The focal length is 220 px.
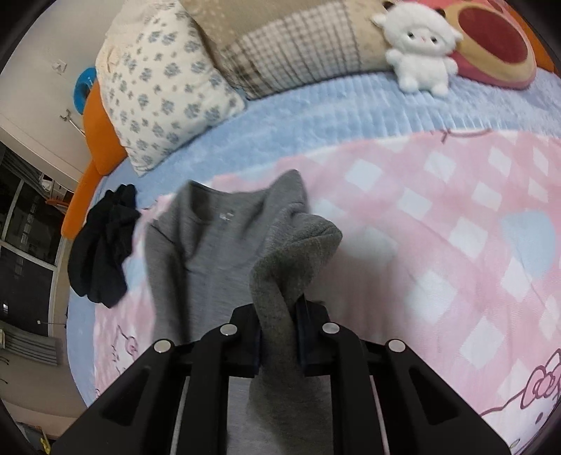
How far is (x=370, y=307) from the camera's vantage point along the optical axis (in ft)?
0.571

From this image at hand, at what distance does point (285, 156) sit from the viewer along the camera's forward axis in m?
0.295

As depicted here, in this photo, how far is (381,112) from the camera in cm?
25.8

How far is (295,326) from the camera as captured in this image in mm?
86

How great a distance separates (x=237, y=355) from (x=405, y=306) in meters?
0.159

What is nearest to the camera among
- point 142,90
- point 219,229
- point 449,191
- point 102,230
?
point 449,191

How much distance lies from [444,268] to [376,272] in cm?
6.9

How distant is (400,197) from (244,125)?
1.070 ft

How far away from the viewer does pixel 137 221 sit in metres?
0.434

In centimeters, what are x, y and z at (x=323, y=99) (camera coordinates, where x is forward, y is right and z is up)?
(32.2, 7.7, 24.0)

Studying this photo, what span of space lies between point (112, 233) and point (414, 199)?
0.596 meters

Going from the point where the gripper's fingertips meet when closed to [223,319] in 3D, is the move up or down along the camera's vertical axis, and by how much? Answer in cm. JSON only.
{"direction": "down", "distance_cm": 5.3}

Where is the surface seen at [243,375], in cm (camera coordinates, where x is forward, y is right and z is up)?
(6.3, -1.3, -5.0)

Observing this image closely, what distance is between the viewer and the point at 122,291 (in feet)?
1.221

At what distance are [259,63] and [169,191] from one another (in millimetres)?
324

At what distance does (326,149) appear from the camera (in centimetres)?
26.9

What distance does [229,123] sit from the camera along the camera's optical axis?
41.7 cm

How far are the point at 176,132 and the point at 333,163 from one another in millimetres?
382

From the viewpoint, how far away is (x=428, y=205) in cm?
18.3

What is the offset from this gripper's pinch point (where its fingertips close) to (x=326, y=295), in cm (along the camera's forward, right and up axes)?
(6.7, 4.3, -2.2)

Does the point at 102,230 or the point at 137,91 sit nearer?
the point at 137,91

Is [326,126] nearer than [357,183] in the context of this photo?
No

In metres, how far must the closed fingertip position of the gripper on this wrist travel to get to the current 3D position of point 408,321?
0.121

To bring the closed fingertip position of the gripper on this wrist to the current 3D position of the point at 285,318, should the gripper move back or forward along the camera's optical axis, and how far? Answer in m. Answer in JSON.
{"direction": "back", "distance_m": 0.043}

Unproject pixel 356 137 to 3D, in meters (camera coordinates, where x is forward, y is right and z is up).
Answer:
(0.258, 0.103, 0.133)

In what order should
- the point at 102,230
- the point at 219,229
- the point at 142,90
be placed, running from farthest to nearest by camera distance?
the point at 102,230 → the point at 142,90 → the point at 219,229

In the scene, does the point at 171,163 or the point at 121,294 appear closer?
the point at 121,294
